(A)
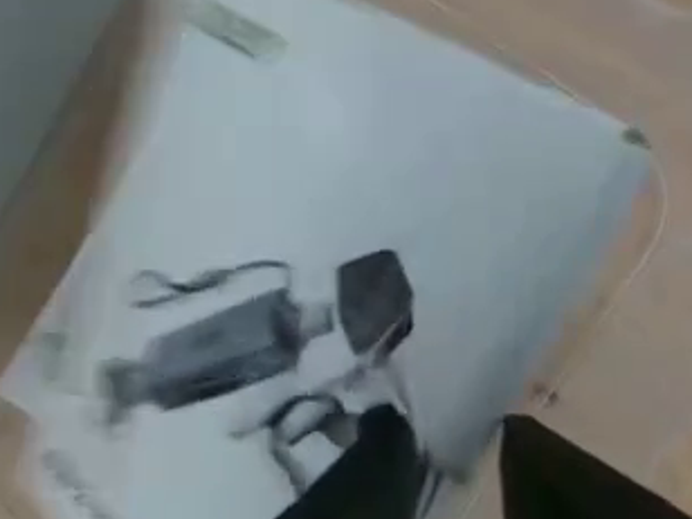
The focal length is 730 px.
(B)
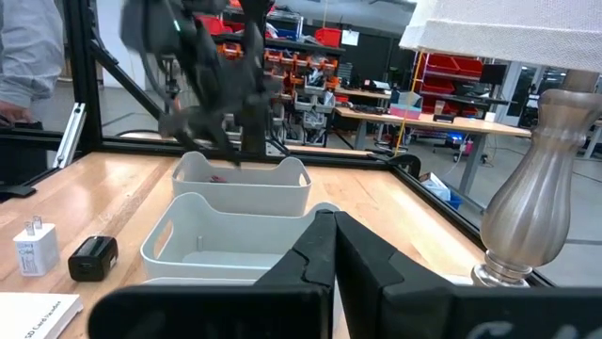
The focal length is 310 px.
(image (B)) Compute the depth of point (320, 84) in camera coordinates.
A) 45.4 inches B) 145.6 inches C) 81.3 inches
C
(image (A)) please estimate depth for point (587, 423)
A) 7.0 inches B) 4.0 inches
A
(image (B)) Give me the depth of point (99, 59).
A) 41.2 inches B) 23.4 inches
B
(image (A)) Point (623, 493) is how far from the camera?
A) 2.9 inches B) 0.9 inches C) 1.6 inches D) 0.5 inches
A
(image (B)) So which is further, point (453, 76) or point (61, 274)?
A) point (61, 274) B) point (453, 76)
B
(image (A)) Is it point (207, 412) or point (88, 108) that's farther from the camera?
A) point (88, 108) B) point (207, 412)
A
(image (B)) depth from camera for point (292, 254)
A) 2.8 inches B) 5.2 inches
A
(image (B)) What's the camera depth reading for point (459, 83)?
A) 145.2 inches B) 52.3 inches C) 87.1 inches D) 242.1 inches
A
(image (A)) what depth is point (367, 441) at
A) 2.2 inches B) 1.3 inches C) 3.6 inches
C
